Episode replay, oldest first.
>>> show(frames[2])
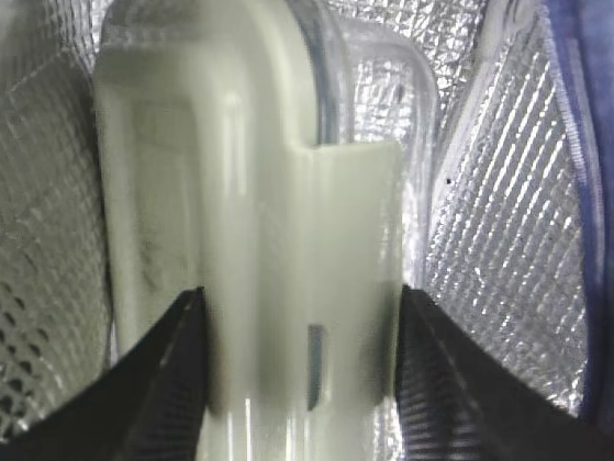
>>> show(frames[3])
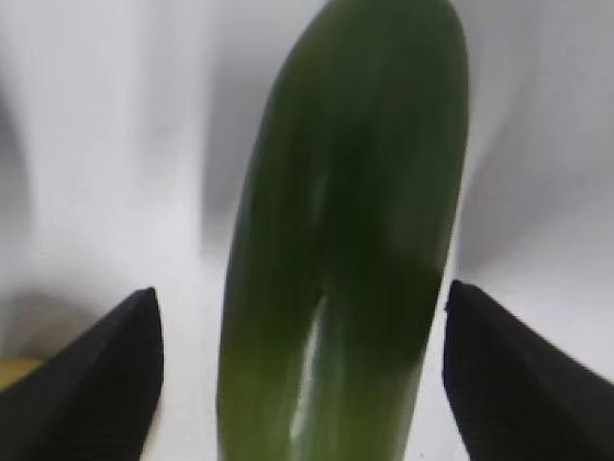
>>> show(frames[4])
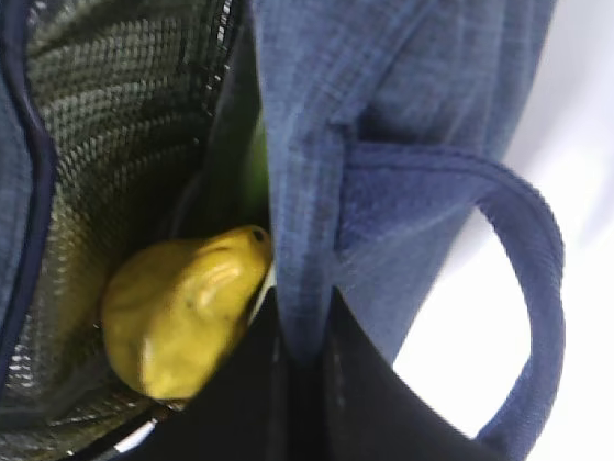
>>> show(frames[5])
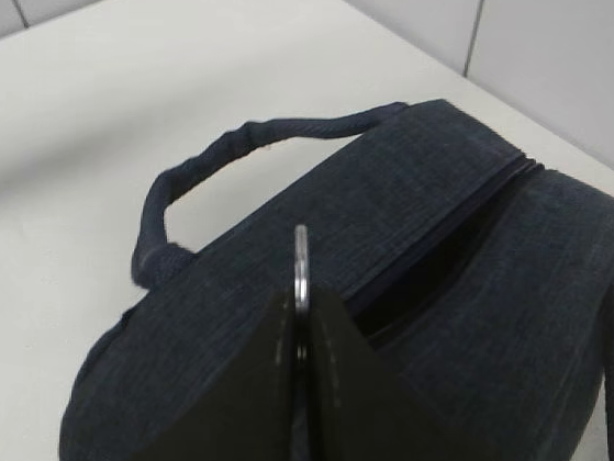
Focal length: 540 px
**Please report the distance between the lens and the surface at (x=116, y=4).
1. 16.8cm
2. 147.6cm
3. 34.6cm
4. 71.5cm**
4.

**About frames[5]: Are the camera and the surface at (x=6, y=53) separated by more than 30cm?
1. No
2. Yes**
2.

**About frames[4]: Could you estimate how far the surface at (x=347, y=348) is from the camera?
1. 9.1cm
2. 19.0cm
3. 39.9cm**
1.

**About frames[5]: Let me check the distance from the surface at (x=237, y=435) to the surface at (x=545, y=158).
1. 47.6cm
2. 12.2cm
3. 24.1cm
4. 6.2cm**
1.

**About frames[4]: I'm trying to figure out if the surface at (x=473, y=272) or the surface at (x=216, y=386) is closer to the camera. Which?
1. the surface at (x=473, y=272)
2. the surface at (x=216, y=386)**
2.

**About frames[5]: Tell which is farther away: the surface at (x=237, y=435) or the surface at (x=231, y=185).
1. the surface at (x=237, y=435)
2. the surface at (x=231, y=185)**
2.

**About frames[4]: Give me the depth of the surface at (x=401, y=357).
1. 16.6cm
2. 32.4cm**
2.

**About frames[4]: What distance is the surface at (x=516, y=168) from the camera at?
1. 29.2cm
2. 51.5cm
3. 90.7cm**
1.

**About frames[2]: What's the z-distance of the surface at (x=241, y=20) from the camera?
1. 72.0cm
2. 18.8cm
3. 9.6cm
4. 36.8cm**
3.

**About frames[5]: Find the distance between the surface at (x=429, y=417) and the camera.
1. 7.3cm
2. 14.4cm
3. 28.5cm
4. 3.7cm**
1.

